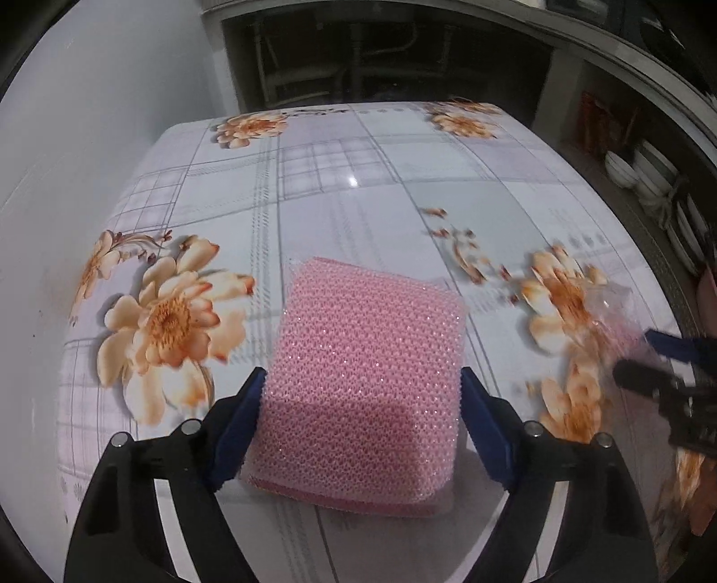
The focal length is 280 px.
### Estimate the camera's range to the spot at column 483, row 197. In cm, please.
Estimated at 19.9 cm.

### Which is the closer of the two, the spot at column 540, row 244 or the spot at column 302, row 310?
The spot at column 302, row 310 sits closer.

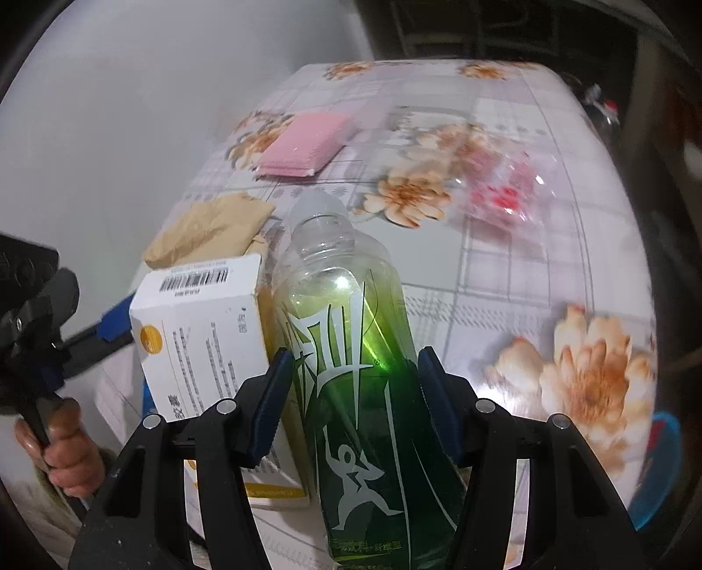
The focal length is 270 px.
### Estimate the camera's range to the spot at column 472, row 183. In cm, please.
Estimated at 20.6 cm.

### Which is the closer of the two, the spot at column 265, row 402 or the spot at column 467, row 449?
The spot at column 467, row 449 sits closer.

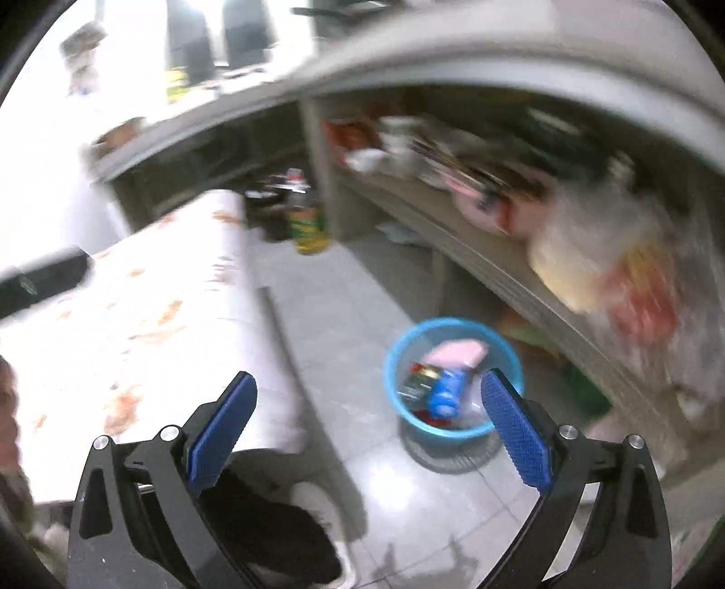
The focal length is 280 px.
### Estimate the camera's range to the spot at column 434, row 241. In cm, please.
Estimated at 59.5 cm.

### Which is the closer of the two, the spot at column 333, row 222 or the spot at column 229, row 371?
The spot at column 229, row 371 sits closer.

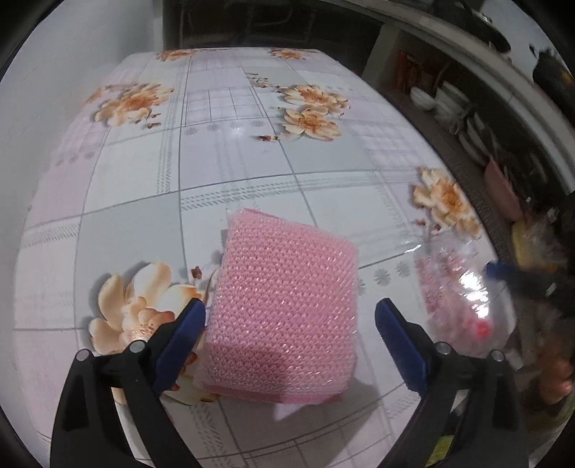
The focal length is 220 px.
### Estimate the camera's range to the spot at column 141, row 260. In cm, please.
Estimated at 12.9 cm.

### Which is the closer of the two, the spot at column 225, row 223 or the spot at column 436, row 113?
The spot at column 225, row 223 sits closer.

